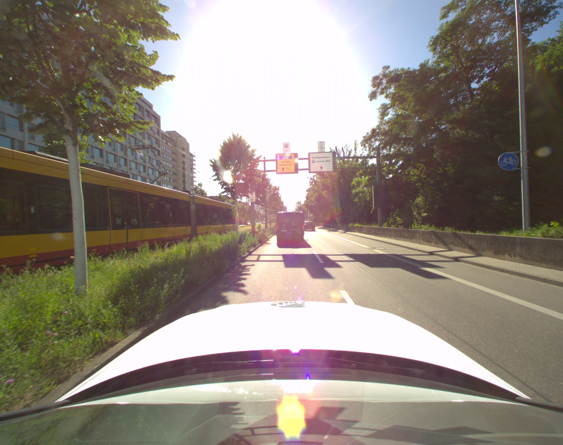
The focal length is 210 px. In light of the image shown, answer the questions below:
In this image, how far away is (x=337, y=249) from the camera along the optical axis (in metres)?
10.5

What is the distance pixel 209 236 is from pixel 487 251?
43.5 feet

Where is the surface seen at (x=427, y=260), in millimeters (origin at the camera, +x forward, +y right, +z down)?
(7650, 5156, 1415)

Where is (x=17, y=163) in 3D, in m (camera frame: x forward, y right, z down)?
(5.26, -6.69, -1.43)

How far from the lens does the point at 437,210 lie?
12.1 m

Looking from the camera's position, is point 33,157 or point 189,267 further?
point 33,157

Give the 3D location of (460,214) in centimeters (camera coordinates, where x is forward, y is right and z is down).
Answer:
(1139, 944, -37)

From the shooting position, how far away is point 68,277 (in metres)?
4.68

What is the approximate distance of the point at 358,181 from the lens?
24747mm

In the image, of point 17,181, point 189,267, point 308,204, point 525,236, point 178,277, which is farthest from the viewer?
point 308,204

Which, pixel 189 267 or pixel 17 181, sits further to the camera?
pixel 17 181

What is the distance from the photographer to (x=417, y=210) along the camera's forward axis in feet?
43.6

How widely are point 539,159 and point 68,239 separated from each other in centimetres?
1630

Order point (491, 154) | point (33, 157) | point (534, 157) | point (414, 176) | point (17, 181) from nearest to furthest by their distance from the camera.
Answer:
point (17, 181), point (33, 157), point (534, 157), point (491, 154), point (414, 176)

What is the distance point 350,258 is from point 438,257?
358 cm

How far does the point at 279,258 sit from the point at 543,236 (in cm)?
811

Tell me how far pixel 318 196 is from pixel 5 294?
47.4 meters

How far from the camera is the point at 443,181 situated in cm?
1188

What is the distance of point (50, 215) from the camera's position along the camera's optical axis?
20.1ft

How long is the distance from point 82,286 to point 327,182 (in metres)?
36.1

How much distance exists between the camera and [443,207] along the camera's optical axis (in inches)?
486

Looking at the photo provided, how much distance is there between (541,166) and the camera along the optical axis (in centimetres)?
806

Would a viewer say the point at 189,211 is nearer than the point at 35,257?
No
